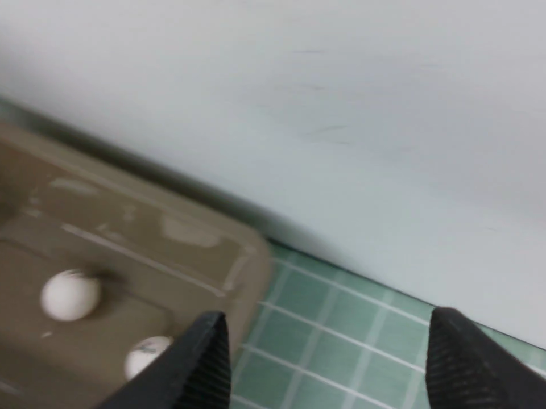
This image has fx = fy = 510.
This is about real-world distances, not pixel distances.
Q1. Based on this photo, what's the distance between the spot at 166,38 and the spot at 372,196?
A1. It's about 0.152 m.

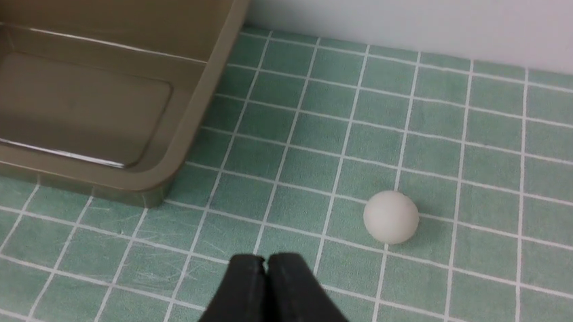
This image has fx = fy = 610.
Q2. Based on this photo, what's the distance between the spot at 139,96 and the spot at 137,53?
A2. It's about 0.055 m.

